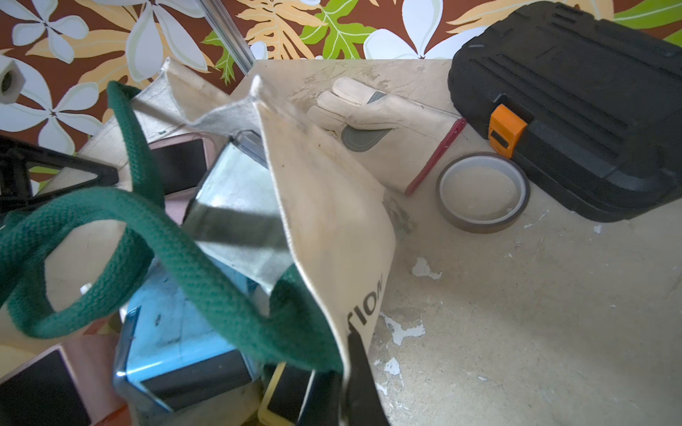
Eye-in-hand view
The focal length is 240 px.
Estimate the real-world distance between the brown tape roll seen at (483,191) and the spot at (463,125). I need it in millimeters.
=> Roughly 95 millimetres
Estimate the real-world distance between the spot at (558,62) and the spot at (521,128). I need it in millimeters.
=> Roughly 76 millimetres
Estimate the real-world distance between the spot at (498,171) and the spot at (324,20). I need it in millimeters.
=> Roughly 417 millimetres
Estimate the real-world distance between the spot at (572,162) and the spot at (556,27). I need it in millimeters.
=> Roughly 163 millimetres
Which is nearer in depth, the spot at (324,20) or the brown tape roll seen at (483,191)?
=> The brown tape roll seen at (483,191)
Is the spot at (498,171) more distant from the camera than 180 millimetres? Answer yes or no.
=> Yes
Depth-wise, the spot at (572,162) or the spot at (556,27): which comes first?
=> The spot at (572,162)
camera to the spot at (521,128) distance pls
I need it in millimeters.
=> Roughly 236 millimetres
